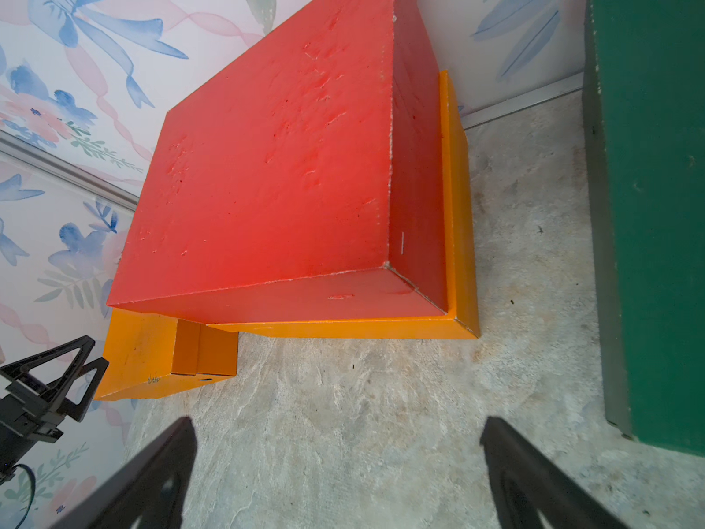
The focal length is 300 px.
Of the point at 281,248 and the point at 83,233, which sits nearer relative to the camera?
the point at 281,248

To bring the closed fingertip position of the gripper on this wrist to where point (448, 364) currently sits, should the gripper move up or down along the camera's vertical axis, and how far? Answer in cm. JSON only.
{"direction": "down", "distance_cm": 5.5}

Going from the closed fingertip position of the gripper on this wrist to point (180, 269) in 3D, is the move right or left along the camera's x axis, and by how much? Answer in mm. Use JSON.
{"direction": "left", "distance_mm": 148}

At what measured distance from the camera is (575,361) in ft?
0.915

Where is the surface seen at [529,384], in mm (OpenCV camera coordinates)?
(172, 109, 292)

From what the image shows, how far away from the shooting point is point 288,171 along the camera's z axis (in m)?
0.213

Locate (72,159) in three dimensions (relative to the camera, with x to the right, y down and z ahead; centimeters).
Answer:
(-59.9, -21.0, 62.0)

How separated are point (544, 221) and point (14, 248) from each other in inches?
36.35

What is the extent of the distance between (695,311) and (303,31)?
0.329 metres

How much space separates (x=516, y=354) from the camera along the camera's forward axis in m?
0.305

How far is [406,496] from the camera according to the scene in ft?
1.042

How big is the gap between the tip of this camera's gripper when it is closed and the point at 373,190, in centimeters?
11.3

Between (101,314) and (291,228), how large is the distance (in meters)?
0.751

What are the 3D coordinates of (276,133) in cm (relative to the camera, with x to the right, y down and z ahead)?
(-6.1, -9.8, 23.7)

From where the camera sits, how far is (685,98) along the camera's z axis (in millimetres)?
197

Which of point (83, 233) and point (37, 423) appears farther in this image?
point (83, 233)

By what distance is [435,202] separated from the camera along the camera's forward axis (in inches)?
9.46

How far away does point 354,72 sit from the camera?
0.672 ft

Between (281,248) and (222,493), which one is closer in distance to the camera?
(281,248)

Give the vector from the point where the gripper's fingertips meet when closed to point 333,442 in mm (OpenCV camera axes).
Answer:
(-24, 164, 286)

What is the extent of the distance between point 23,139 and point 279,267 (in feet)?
2.495

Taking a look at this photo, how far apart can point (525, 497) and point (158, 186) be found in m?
0.398

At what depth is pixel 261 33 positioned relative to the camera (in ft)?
1.200

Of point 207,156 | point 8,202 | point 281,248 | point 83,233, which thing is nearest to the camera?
point 281,248

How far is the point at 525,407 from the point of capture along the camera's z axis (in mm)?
288

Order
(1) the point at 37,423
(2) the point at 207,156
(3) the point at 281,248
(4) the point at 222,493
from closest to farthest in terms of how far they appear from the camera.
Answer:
(3) the point at 281,248
(2) the point at 207,156
(1) the point at 37,423
(4) the point at 222,493

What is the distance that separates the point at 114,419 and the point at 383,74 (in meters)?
0.888
